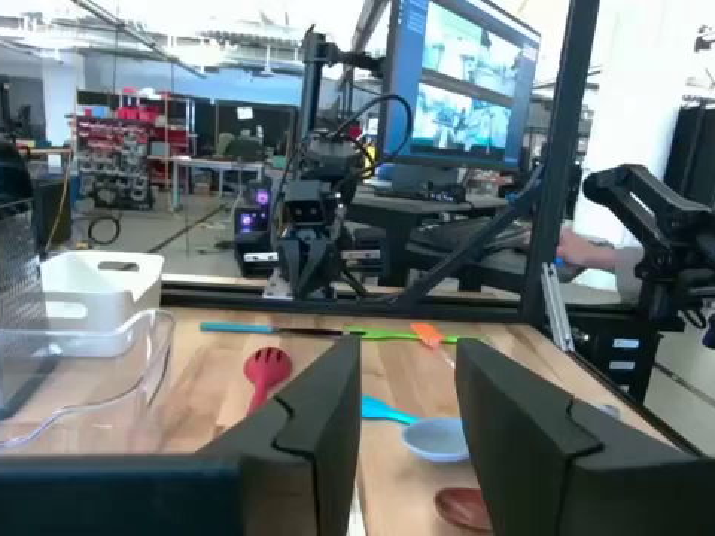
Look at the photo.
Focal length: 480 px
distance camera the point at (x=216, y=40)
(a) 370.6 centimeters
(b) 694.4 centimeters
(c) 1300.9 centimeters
a
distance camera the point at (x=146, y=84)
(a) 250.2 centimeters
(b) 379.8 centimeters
b
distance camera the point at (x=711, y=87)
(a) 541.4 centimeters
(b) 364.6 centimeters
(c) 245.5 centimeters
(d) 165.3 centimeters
b
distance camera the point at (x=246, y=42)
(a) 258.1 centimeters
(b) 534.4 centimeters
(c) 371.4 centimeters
c
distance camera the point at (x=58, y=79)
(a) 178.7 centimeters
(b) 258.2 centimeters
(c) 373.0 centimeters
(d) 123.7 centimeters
c
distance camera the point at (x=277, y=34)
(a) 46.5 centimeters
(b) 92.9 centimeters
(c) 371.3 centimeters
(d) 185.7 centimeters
c
